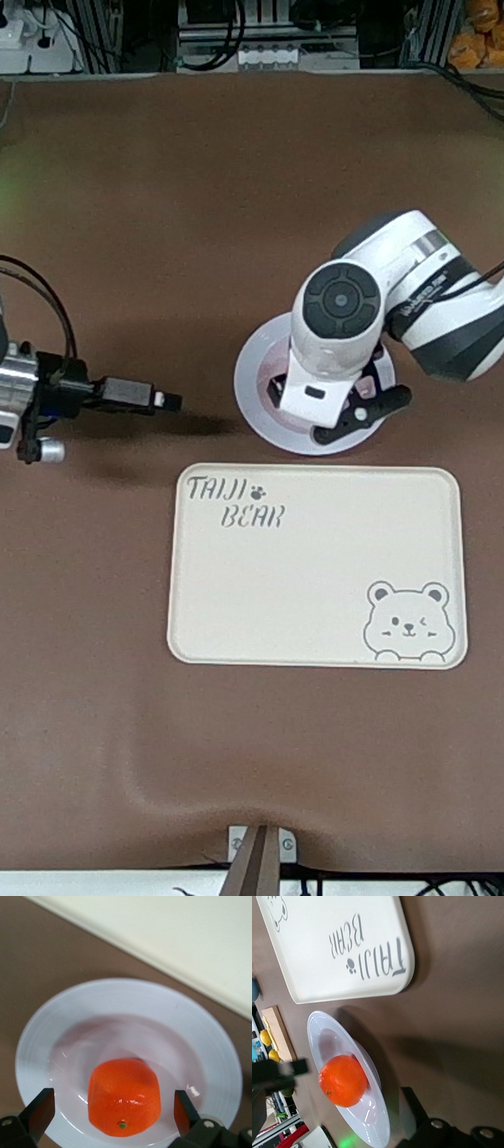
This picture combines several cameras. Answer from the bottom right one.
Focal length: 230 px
State the lateral offset of the plate near (330,1037) with respect to the gripper tips. In centimeters, please.
=> 1.7 centimetres to the left
What's the along-axis gap between the gripper tips and the plate near (330,1037)? In centimeters, please.
=> Around 20.6 centimetres
